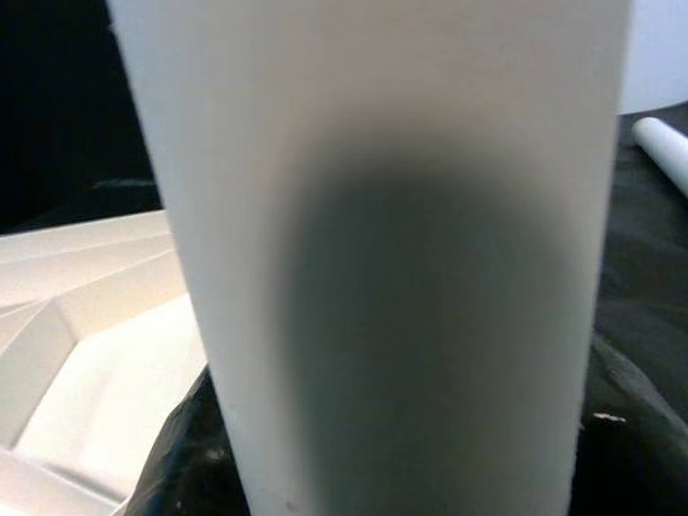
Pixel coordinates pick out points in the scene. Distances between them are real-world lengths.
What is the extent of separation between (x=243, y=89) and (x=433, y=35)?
0.017 m

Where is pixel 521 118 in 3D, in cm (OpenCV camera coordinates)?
(1.6, -1.3, 4.4)

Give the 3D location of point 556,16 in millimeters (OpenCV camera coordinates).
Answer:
(18, -21, 41)

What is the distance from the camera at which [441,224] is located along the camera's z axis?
4.6 cm

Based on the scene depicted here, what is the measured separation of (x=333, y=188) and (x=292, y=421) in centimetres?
2.7

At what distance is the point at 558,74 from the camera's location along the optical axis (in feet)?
0.143

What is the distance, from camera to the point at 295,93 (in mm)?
42

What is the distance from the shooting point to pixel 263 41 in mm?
41

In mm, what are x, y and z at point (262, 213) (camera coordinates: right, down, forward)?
(-8, -4, 47)

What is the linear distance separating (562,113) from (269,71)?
2.7 cm

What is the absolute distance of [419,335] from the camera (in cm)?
5.0

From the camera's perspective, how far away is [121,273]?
322mm

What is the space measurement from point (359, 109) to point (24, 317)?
31.1 cm

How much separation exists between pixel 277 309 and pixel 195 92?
0.023 metres

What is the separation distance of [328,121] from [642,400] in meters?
0.055

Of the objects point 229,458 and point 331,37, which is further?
point 229,458

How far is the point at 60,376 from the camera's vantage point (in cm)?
25.9

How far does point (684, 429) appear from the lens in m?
0.064

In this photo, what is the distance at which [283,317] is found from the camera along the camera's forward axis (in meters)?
0.051
